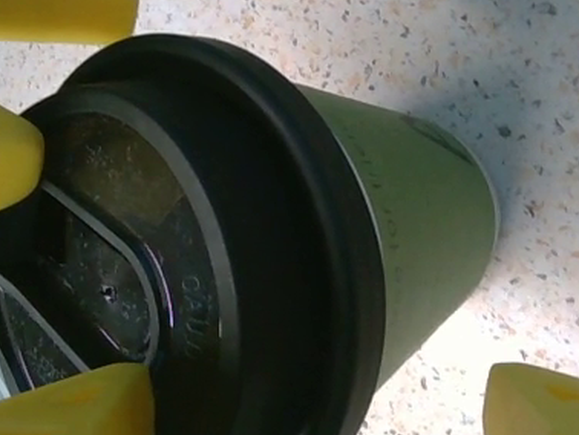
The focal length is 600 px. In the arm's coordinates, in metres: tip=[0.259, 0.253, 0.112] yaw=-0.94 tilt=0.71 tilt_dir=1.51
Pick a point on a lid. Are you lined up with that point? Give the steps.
Lid: pixel (201, 288)
Where the gripper would land, going straight down: (319, 392)
Error right in the picture ~ -0.010 m
Error up in the picture ~ 0.018 m
Picture right, in the arm's axes = (cos(yaw), sin(yaw)) = (cos(-0.94), sin(-0.94)) = (0.590, -0.808)
Picture up, in the arm's axes = (-sin(yaw), cos(yaw)) = (0.808, 0.590)
Move = error right * picture right + error up * picture up = -0.010 * (0.590, -0.808) + 0.018 * (0.808, 0.590) = (0.009, 0.019) m
Goal = tip + move = (0.259, 0.253) + (0.009, 0.019) = (0.268, 0.272) m
Length of the move = sqrt(0.009**2 + 0.019**2) = 0.021 m
Lined up (within 0.02 m)? 0.021 >= 0.02, so no
